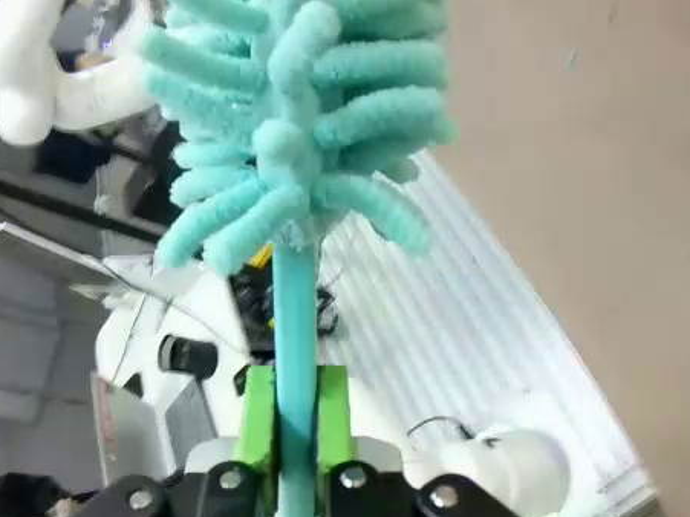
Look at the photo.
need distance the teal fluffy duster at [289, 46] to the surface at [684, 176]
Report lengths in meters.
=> approx. 0.576 m
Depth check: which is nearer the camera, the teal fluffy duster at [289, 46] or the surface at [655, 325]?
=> the teal fluffy duster at [289, 46]
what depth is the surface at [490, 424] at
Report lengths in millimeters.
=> approx. 762 mm
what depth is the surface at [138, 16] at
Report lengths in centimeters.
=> approx. 226.9 cm
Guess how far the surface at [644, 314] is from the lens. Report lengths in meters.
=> approx. 0.527 m
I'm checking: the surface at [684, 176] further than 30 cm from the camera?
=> yes
